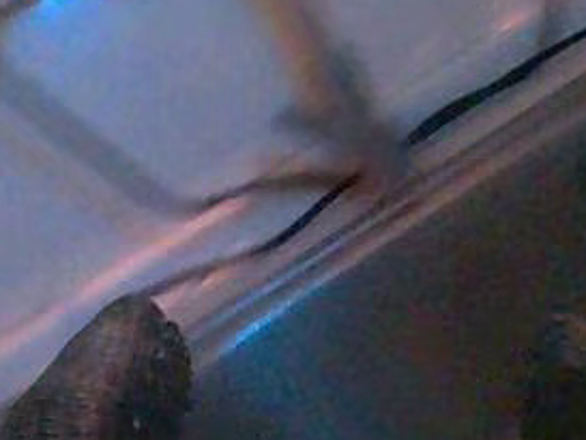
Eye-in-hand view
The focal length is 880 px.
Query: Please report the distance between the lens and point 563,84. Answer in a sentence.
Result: From the viewpoint of this photo, point 563,84 is 54.4 cm away.
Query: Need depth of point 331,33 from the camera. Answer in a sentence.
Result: From the look of it, point 331,33 is 55.8 cm from the camera.
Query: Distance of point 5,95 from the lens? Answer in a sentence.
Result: Point 5,95 lies at roughly 49.2 cm from the camera.
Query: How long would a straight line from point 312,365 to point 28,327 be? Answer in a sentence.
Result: Taking depth into account, point 312,365 and point 28,327 are 17.9 cm apart.
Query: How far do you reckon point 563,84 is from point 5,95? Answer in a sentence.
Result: The straight-line distance between point 563,84 and point 5,95 is 33.3 cm.
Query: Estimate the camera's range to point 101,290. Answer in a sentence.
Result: The z-distance from the camera to point 101,290 is 53.5 cm.
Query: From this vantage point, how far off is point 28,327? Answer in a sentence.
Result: From the lens, point 28,327 is about 52.5 cm away.
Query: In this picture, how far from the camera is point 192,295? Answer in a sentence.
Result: The camera is separated from point 192,295 by 53.7 cm.
